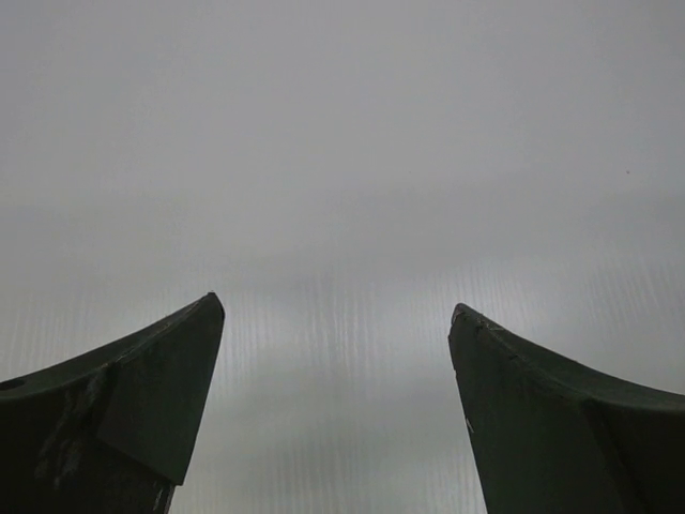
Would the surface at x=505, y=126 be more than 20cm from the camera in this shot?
Yep
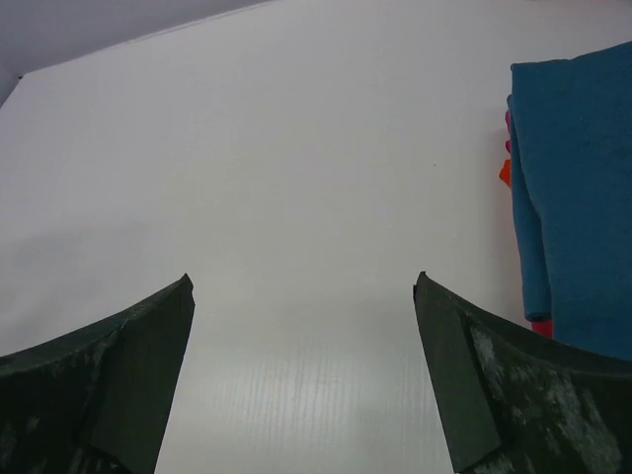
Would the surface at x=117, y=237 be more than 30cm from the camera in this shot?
Yep
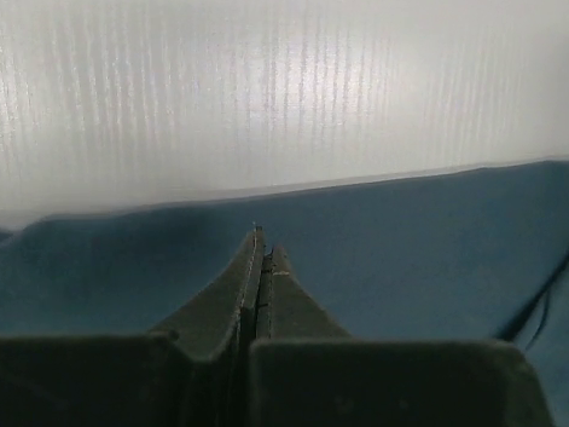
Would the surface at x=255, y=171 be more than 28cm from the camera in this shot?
Nope
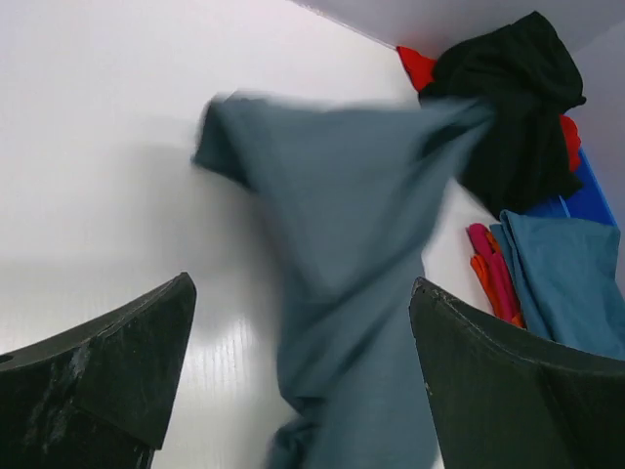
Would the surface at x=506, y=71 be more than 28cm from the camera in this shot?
Yep
